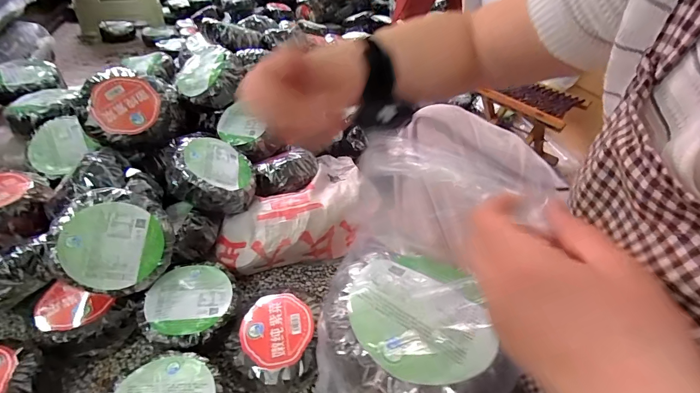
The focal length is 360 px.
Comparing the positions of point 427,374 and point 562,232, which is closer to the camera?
point 562,232

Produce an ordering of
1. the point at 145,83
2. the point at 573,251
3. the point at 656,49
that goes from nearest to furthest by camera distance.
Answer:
the point at 573,251
the point at 656,49
the point at 145,83

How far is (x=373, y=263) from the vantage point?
1.369 feet

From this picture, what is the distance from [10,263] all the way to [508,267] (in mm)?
819

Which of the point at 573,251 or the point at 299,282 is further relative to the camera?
the point at 299,282

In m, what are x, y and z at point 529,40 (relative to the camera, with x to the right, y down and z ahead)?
(0.188, -0.163, 0.377)

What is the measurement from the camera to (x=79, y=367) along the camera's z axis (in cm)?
66.4

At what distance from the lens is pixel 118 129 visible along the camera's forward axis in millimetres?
803

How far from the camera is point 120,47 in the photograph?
1840mm

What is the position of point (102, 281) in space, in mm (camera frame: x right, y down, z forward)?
(-427, 147, 623)

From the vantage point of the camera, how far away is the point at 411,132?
0.453 m

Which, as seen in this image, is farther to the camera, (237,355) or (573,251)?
(237,355)

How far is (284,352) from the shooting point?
24.54 inches

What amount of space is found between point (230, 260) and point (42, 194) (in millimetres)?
424

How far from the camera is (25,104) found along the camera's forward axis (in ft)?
3.094

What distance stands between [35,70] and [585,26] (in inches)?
55.87

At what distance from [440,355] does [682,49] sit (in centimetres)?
28.5

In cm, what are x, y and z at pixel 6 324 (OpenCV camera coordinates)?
(-67.7, 25.3, 71.1)

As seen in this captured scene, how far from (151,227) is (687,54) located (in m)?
0.729

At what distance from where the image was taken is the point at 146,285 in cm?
65.8

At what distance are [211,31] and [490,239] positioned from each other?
118.1cm

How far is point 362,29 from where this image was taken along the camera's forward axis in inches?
83.80

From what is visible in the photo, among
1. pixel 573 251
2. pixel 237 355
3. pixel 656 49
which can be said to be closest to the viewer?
pixel 573 251
